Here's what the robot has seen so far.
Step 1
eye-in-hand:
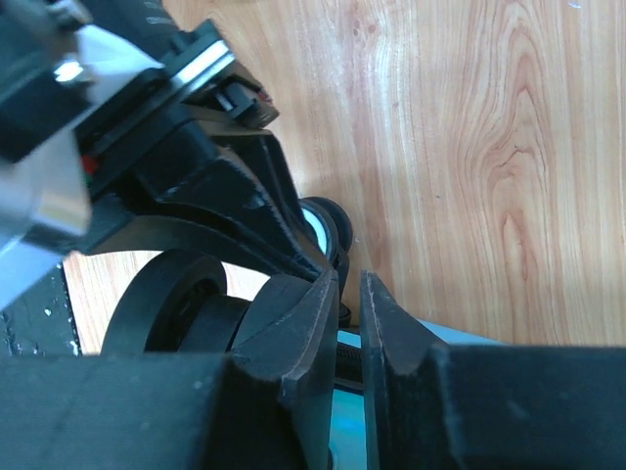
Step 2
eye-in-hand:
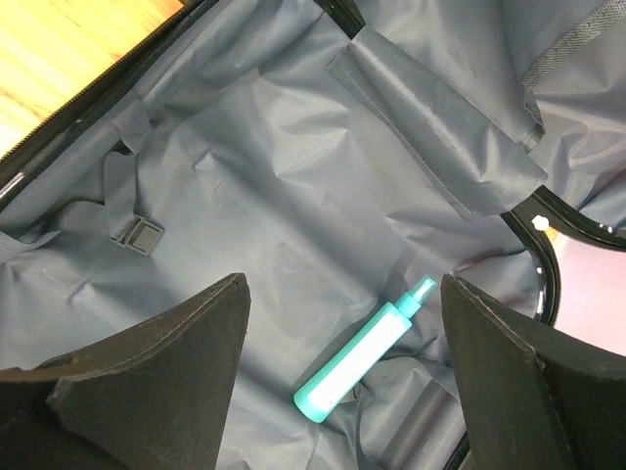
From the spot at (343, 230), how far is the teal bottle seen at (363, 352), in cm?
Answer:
approx. 12.0cm
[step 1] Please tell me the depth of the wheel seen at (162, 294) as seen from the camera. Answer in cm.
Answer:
approx. 12.3cm
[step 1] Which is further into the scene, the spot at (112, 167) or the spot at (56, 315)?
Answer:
the spot at (56, 315)
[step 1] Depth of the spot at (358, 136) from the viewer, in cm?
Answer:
approx. 29.4cm
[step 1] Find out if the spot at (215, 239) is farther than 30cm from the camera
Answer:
no
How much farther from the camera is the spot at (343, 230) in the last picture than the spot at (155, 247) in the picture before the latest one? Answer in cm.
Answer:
27.5cm
